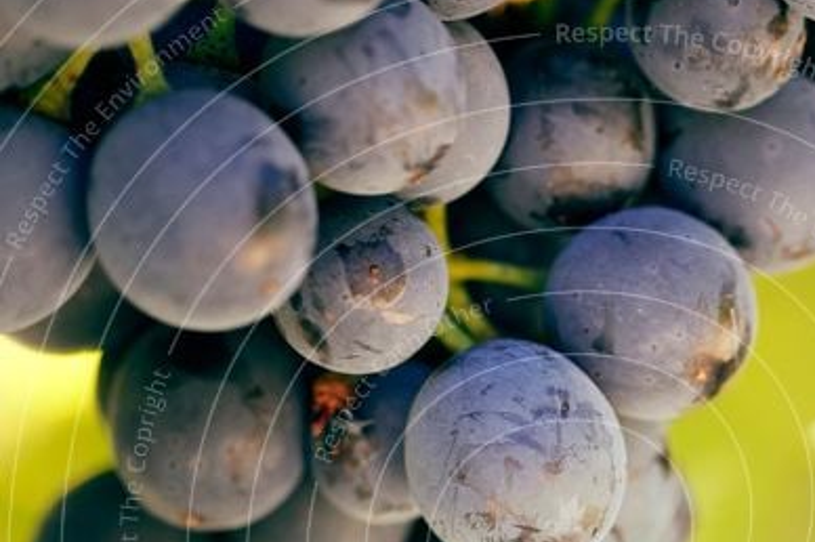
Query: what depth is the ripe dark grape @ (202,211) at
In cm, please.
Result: The depth is 13.3 cm.
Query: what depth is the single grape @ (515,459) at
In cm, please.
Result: It's 14.4 cm away.
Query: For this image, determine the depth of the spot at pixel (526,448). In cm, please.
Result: Approximately 14.4 cm.
